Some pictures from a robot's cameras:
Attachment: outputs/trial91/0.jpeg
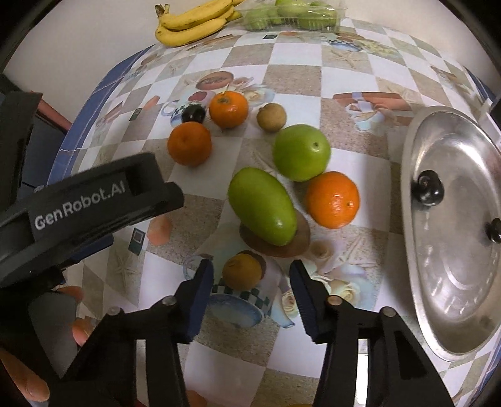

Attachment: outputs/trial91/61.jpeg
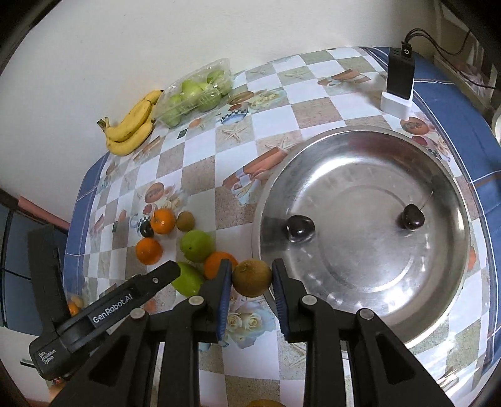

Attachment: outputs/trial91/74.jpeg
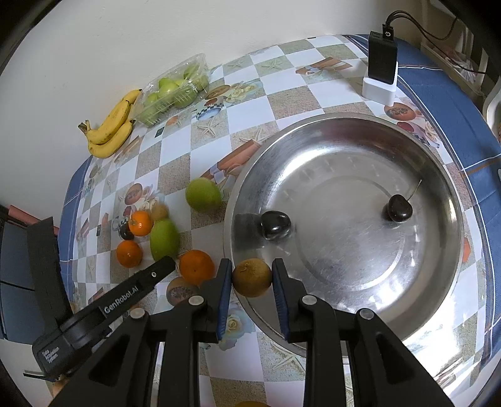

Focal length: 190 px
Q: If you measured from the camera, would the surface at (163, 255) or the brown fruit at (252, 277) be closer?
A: The brown fruit at (252, 277)
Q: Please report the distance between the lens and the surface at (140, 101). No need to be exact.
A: 34 cm
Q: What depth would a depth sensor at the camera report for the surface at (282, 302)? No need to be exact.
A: 8 cm
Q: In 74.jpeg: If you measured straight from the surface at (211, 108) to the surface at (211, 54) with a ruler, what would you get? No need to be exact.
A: 19 cm
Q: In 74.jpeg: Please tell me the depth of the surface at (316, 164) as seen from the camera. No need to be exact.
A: 19 cm
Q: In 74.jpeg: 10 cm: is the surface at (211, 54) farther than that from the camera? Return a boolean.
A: True
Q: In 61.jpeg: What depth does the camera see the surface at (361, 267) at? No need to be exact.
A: 16 cm
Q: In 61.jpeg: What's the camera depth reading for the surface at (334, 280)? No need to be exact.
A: 17 cm
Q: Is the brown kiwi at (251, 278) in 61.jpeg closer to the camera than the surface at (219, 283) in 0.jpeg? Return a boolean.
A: True
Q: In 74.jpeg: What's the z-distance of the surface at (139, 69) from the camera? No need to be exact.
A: 30 cm
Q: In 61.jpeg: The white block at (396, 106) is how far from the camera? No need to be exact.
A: 18 cm
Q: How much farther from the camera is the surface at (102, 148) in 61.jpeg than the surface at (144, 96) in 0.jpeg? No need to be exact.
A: 28 cm
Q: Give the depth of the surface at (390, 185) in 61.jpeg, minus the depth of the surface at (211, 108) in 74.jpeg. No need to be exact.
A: -11 cm
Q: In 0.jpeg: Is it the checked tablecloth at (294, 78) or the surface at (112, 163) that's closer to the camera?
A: The surface at (112, 163)
